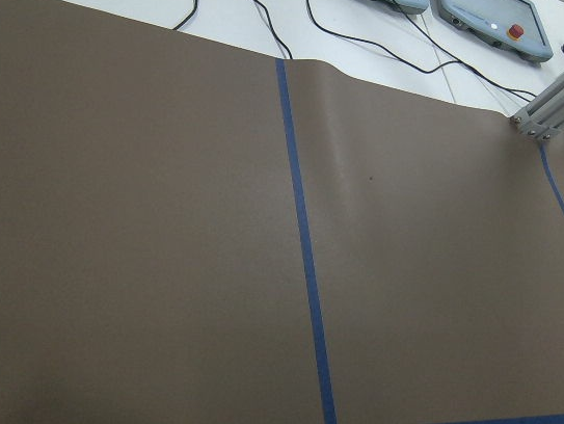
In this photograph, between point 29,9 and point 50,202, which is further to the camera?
point 29,9

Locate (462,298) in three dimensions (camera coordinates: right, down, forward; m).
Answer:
(0.180, 0.086, 0.480)

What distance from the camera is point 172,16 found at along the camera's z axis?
67.8 centimetres

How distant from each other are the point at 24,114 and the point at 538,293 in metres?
0.536

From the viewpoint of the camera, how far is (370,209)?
0.490m

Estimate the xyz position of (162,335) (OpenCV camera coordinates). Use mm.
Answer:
(-85, 88, 344)

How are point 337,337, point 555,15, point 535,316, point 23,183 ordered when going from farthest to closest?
point 555,15, point 535,316, point 337,337, point 23,183

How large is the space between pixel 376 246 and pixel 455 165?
189mm

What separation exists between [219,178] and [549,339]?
1.243ft

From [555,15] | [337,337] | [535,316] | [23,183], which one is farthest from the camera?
[555,15]

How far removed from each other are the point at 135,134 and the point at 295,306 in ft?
0.663

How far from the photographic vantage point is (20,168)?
363 millimetres

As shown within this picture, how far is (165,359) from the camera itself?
1.103 ft

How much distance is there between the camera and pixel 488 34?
1009 mm

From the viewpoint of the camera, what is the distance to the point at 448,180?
0.565m

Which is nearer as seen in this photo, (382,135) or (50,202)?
(50,202)

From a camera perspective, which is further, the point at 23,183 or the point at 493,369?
the point at 493,369

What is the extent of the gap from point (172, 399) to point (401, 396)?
187 millimetres

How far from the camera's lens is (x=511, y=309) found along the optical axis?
50.0 centimetres

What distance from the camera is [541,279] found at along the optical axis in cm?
54.4

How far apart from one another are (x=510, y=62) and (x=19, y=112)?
98.6 cm

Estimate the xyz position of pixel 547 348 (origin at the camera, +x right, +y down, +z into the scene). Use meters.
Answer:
(0.272, 0.140, 0.492)

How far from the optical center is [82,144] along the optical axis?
395 mm
